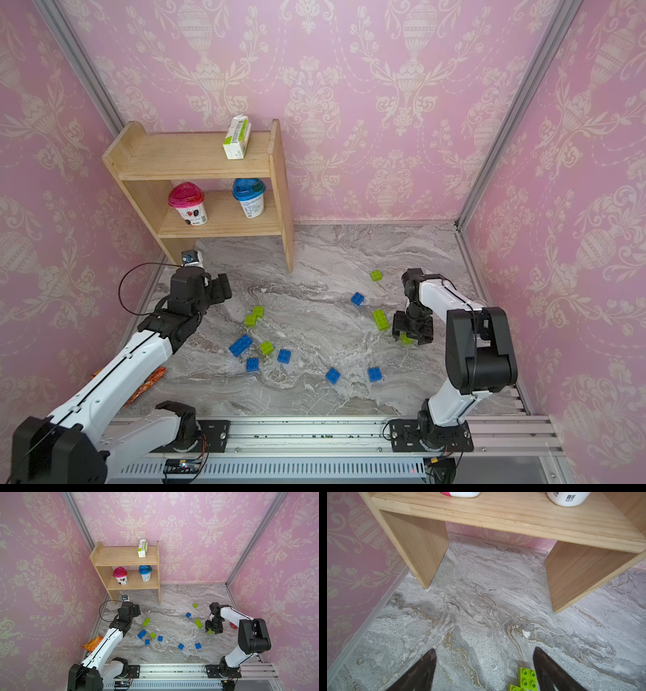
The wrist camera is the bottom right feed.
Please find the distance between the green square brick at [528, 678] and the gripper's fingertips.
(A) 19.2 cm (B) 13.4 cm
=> (A)
